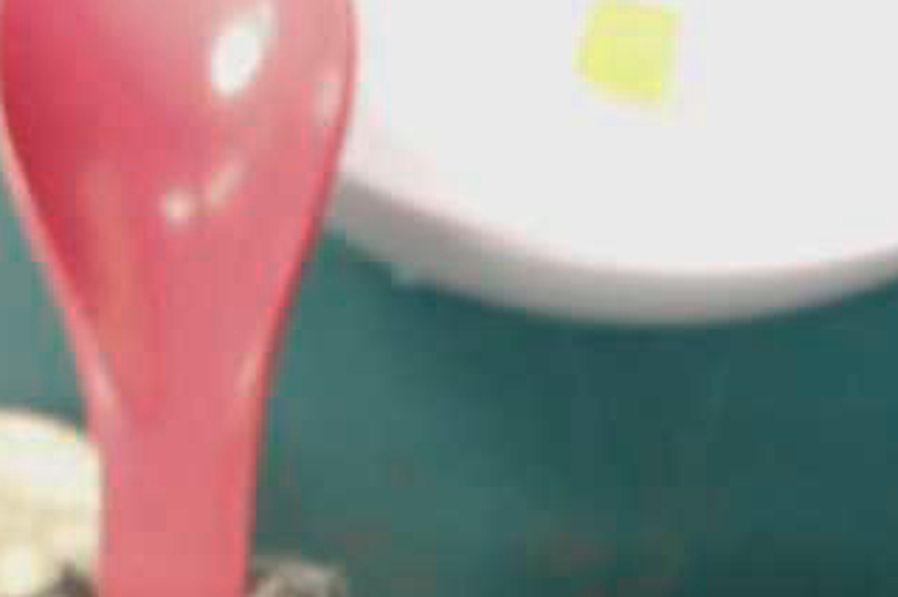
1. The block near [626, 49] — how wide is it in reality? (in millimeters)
14mm
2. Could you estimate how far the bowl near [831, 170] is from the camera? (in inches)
10.6in
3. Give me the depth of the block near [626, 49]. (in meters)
0.275m
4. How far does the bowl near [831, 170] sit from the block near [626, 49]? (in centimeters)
3.5cm
